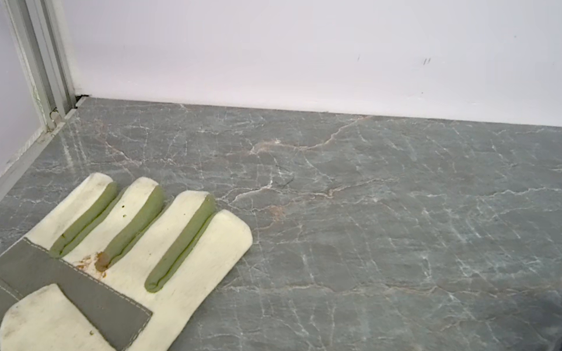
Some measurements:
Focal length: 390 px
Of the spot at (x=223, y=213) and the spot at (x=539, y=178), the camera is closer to the spot at (x=223, y=213).
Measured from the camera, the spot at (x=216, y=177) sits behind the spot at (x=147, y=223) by seven centimetres.
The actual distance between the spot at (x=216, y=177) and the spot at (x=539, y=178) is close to twenty-six centimetres.
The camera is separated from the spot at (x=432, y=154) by thirty-eight centimetres.
